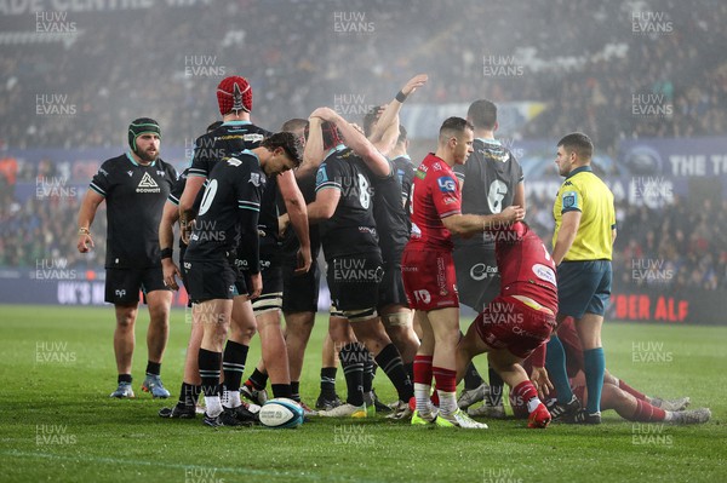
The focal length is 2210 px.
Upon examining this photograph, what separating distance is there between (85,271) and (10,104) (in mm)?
11142

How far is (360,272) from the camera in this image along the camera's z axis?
1702 centimetres

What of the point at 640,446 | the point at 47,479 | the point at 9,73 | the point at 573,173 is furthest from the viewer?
the point at 9,73

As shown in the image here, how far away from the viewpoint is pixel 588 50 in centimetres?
5641

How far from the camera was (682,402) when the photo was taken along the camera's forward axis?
706 inches

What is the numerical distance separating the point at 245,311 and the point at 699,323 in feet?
96.8

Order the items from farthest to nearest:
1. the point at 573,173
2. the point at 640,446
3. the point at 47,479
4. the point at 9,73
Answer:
the point at 9,73 → the point at 573,173 → the point at 640,446 → the point at 47,479

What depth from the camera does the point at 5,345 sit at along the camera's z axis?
106 ft

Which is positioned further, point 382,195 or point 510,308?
point 382,195

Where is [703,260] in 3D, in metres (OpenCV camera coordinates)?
(7.20, 0.41, 46.84)

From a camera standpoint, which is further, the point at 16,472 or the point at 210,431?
the point at 210,431

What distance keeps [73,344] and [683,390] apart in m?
13.7

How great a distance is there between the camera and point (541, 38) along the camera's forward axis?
5809cm

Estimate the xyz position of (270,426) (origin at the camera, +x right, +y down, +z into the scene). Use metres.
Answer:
(-0.65, 1.30, 15.57)

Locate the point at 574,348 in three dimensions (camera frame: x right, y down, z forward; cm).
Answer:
(171, 86, 1784)

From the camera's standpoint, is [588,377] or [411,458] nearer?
[411,458]

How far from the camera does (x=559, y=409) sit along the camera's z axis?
16.9 m

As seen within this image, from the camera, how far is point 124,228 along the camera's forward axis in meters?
21.3

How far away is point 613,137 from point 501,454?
38807 mm

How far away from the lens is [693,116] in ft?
167

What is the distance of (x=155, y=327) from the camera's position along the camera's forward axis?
2100 centimetres

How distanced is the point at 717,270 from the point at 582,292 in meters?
29.7

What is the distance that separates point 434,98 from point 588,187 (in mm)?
40526
